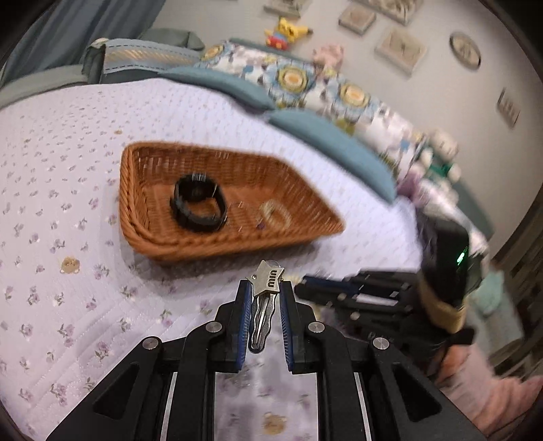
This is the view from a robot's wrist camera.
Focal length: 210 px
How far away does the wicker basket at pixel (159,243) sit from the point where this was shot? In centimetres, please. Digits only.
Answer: 13.9
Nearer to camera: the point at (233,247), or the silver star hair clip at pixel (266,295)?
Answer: silver star hair clip at pixel (266,295)
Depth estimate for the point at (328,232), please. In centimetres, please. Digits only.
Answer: 26.2
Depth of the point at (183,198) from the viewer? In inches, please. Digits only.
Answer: 9.5
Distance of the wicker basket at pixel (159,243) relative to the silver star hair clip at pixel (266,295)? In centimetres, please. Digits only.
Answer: 8.6
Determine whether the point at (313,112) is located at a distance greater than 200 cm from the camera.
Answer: Nope.
